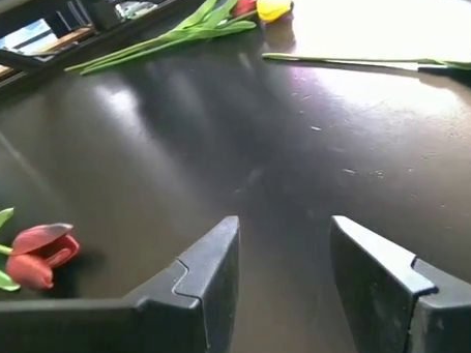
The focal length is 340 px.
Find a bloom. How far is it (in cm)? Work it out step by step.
Pixel: (45, 245)
Opposite edges: (19, 235), (59, 265)
Size in the image = sqrt((59 - 19)^2 + (265 - 235)^2) = 50 px
Physical size ≈ 3.7 cm
Distance from the camera = focal length * physical size / size in the image = 340 * 3.7 / 50 = 25.2 cm
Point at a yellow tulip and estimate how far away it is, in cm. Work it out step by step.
Pixel: (275, 1)
Opposite edges: (257, 7), (291, 7)
Size in the image = 291 - 257 = 34 px
Physical size ≈ 4.8 cm
Distance from the camera = focal length * physical size / size in the image = 340 * 4.8 / 34 = 48.0 cm
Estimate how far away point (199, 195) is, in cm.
27.7
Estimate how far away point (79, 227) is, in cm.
28.6
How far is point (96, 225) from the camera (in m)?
0.28
